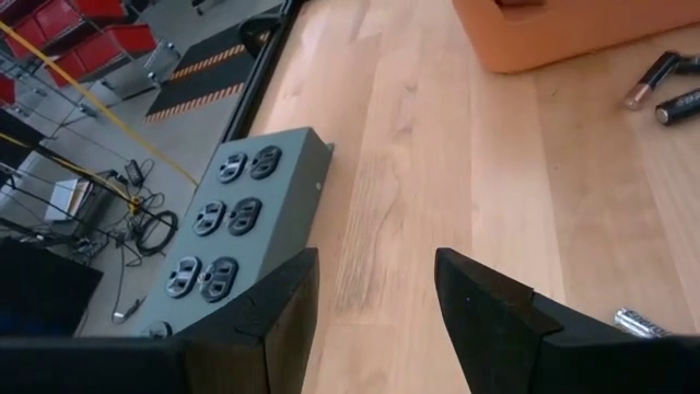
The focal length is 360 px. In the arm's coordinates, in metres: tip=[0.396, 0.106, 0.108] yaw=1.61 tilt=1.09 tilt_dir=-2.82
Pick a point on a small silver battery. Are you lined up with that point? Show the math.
Small silver battery: pixel (630, 321)
Going straight down, the gripper lands at: (471, 353)
Offset right in the picture ≈ 0.073 m
Offset up in the picture ≈ 0.003 m
Picture right, in the arm's axes = (cos(yaw), sin(yaw)) = (cos(1.61), sin(1.61)) = (-0.039, 0.999)
Picture up, in the arm's axes = (-sin(yaw), cos(yaw)) = (-0.999, -0.039)
Move = offset right × picture right + offset up × picture up = 0.073 × (-0.039, 0.999) + 0.003 × (-0.999, -0.039) = (-0.006, 0.073) m
Goal = tip + move = (0.396, 0.106) + (-0.006, 0.073) = (0.390, 0.179) m
Length of the move = √((-0.006)² + 0.073²) = 0.073 m
Lined up (within 0.02 m)? 0.073 ≥ 0.02, so no
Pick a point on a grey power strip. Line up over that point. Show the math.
Grey power strip: pixel (232, 246)
Going straight down, the gripper lands at: (471, 353)
Offset right in the picture ≈ -0.147 m
Offset up in the picture ≈ 0.082 m
Picture right, in the arm's axes = (cos(yaw), sin(yaw)) = (cos(1.61), sin(1.61)) = (-0.039, 0.999)
Picture up, in the arm's axes = (-sin(yaw), cos(yaw)) = (-0.999, -0.039)
Move = offset right × picture right + offset up × picture up = -0.147 × (-0.039, 0.999) + 0.082 × (-0.999, -0.039) = (-0.076, -0.150) m
Goal = tip + move = (0.396, 0.106) + (-0.076, -0.150) = (0.320, -0.044) m
Length of the move = √((-0.076)² + (-0.150)²) = 0.168 m
Lined up to begin with (within 0.02 m)? 0.168 ≥ 0.02, so no
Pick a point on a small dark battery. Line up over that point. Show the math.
Small dark battery: pixel (662, 67)
Going straight down, the gripper lands at: (471, 353)
Offset right in the picture ≈ 0.147 m
Offset up in the picture ≈ 0.141 m
Picture right, in the arm's axes = (cos(yaw), sin(yaw)) = (cos(1.61), sin(1.61)) = (-0.039, 0.999)
Picture up, in the arm's axes = (-sin(yaw), cos(yaw)) = (-0.999, -0.039)
Move = offset right × picture right + offset up × picture up = 0.147 × (-0.039, 0.999) + 0.141 × (-0.999, -0.039) = (-0.147, 0.141) m
Goal = tip + move = (0.396, 0.106) + (-0.147, 0.141) = (0.249, 0.247) m
Length of the move = √((-0.147)² + 0.141²) = 0.204 m
Lined up to begin with (within 0.02 m)? 0.204 ≥ 0.02, so no
